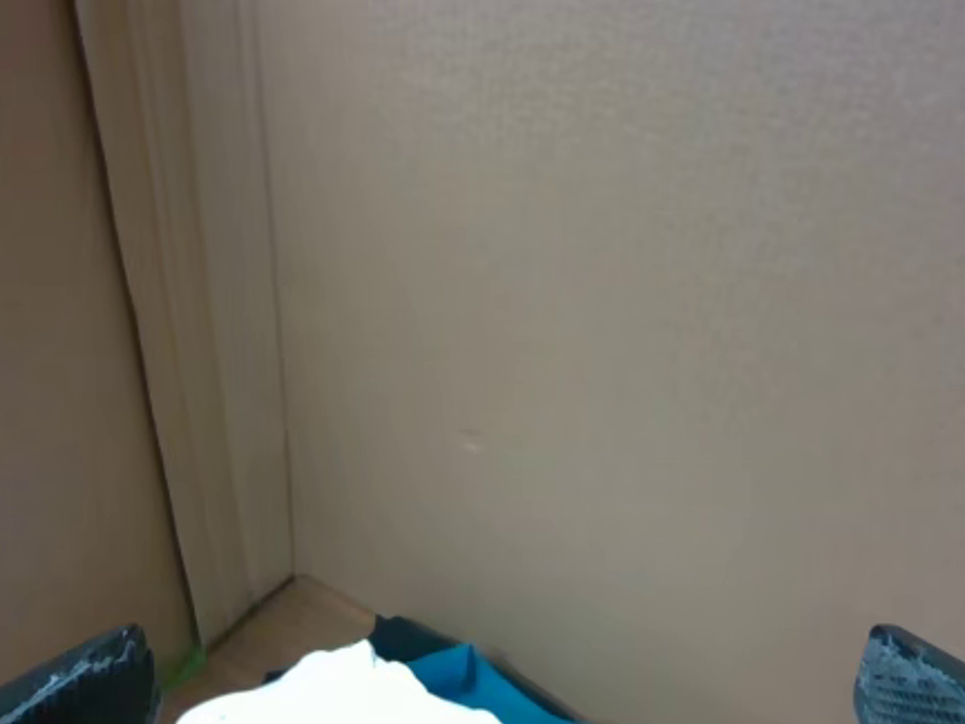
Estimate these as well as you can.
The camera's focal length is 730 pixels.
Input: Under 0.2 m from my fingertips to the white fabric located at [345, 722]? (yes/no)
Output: no
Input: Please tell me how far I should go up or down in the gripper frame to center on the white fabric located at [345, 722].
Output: 0.303 m down
